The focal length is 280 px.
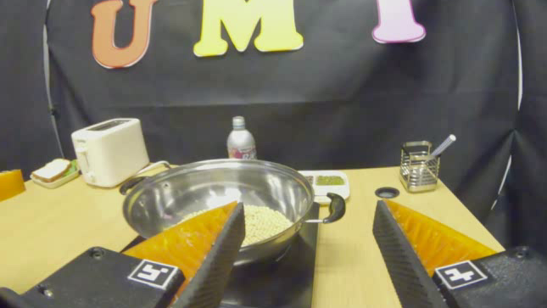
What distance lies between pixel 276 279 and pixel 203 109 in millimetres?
696

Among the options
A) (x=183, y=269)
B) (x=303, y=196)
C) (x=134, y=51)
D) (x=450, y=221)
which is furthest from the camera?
(x=134, y=51)

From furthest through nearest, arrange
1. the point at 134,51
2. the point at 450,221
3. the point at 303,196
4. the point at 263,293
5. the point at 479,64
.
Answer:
the point at 134,51 > the point at 479,64 > the point at 450,221 > the point at 303,196 > the point at 263,293

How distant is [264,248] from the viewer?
0.27 meters

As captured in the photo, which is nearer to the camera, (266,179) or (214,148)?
(266,179)

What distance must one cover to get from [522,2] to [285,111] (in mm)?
892

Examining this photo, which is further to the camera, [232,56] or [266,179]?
[232,56]

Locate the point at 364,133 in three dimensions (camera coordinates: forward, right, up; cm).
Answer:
(80.8, 27.9, 6.6)

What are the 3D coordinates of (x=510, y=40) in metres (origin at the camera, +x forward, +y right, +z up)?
(0.546, 0.756, 0.367)

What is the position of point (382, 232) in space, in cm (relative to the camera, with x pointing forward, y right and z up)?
(13.2, 5.5, -4.9)

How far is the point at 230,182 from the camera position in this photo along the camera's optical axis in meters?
0.46

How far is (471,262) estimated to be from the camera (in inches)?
2.77

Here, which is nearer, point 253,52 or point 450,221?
point 450,221

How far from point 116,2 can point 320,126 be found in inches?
36.47

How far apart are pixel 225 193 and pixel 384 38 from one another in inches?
25.63

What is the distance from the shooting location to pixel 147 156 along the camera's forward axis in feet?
2.70

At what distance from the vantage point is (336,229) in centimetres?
46.1

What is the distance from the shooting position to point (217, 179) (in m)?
0.46

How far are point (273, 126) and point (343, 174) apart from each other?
0.30 metres

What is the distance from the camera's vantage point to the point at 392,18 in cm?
65.5

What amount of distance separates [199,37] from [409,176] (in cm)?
77.1

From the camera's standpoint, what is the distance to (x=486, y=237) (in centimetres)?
33.1

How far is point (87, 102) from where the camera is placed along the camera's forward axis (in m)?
0.92
